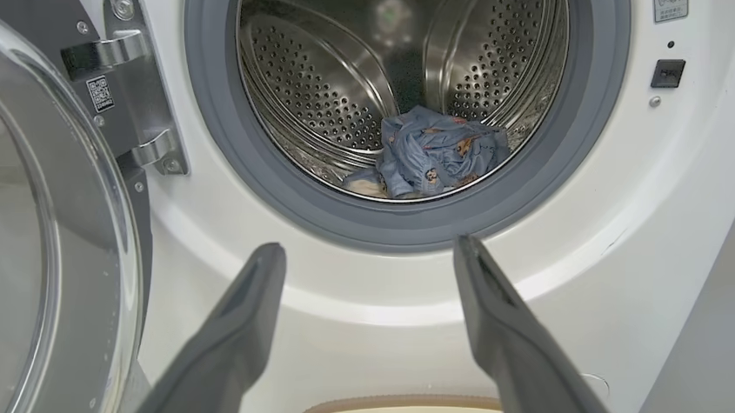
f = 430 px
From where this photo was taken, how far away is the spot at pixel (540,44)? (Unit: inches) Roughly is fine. Roughly 26 in.
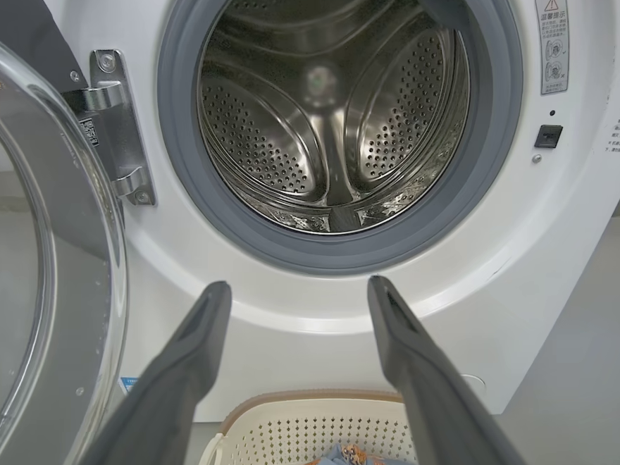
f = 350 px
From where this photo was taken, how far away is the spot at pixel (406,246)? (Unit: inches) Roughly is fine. Roughly 16 in.
